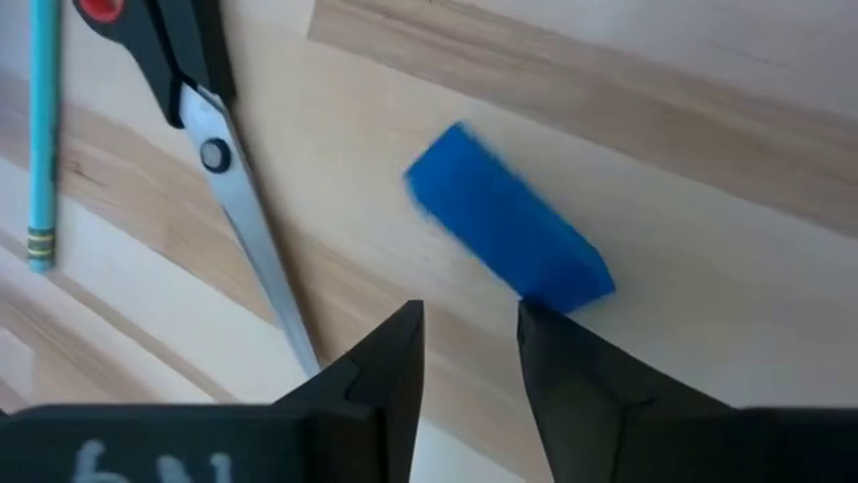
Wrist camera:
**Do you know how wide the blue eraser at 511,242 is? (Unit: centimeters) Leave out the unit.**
2.1

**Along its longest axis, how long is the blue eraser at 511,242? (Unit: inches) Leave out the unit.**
2.1

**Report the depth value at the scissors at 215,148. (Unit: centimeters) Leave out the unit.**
13.1

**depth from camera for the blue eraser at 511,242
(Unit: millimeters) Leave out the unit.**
106

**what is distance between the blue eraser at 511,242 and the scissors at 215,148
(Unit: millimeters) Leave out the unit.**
93

